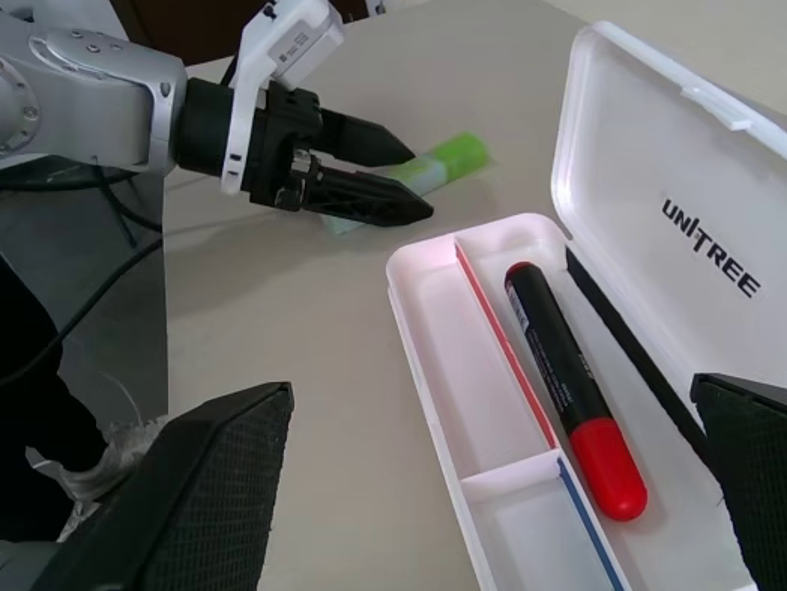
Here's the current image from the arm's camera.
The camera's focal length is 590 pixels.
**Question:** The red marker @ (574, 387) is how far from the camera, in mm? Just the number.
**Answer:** 221

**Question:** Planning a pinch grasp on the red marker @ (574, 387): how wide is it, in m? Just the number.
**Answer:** 0.017

